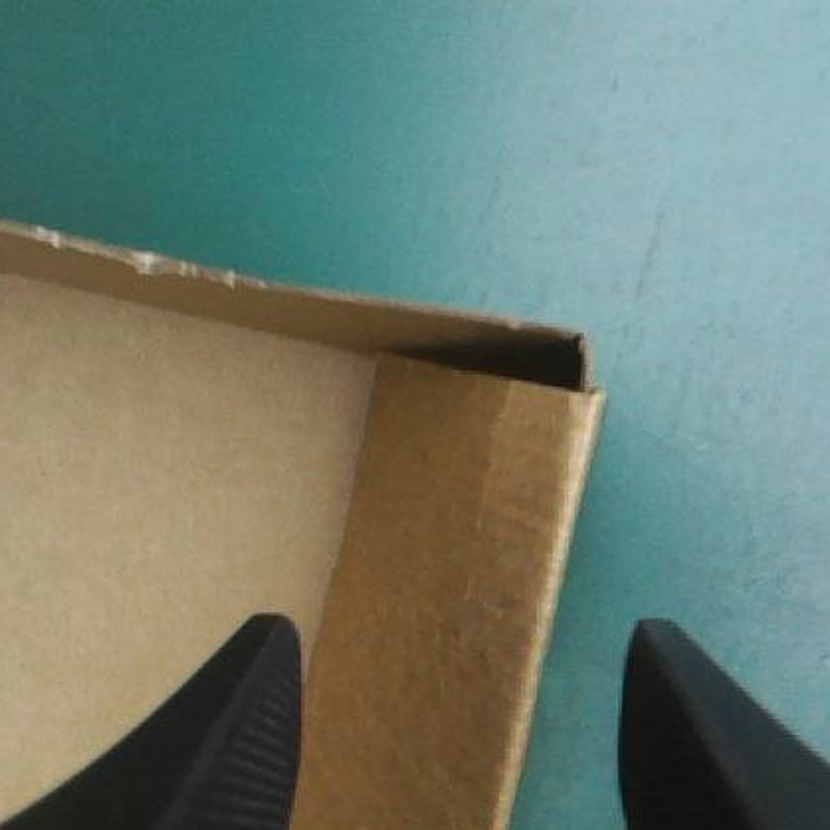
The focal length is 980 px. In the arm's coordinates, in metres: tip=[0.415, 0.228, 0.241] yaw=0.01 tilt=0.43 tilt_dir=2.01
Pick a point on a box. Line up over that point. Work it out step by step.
Box: at (98, 454)
Going straight down, the gripper lands at: (512, 616)
Offset right in the image ≈ -0.137 m
Offset up in the image ≈ 0.026 m
Image right, in the arm's axes = (cos(yaw), sin(yaw)) = (cos(0.01), sin(0.01)) = (1.000, 0.010)
Image up, in the arm's axes = (-sin(yaw), cos(yaw)) = (-0.010, 1.000)
Move = offset right × image right + offset up × image up = -0.137 × (1.000, 0.010) + 0.026 × (-0.010, 1.000) = (-0.137, 0.025) m
Goal = tip + move = (0.415, 0.228) + (-0.137, 0.025) = (0.278, 0.253) m
Distance to move = √((-0.137)² + 0.025²) = 0.139 m
Lined up before moving (within 0.02 m)? 0.139 ≥ 0.02, so no
